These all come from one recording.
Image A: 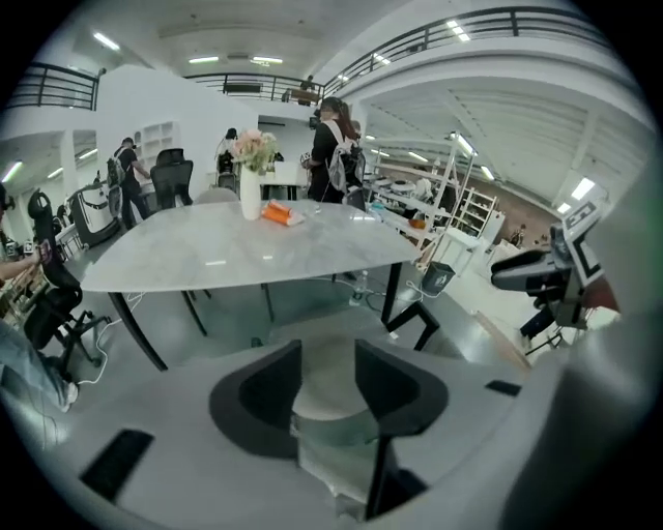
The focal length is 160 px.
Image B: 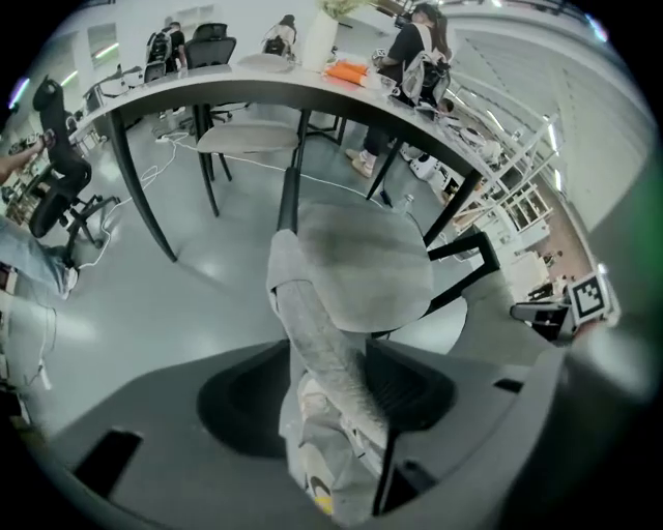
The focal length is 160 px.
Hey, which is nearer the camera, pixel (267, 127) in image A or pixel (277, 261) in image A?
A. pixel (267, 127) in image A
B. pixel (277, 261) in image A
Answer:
B
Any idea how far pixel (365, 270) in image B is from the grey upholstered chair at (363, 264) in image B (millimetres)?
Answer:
16 millimeters.
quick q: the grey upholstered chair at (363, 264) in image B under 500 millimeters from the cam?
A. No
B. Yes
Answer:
B
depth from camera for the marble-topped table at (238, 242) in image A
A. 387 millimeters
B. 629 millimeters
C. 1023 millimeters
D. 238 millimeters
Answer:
A
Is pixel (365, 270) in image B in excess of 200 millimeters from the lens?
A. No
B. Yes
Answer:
B
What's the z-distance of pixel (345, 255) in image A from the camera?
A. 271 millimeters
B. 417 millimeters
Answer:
B
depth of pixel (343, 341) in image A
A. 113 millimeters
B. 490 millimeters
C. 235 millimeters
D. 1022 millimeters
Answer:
B
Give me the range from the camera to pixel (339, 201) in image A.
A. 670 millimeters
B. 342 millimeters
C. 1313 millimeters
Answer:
C
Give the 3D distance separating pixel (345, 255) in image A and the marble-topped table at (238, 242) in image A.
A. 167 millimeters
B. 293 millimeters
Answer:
B
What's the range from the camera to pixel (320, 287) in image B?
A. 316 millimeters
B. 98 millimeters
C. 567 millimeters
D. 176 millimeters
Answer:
A
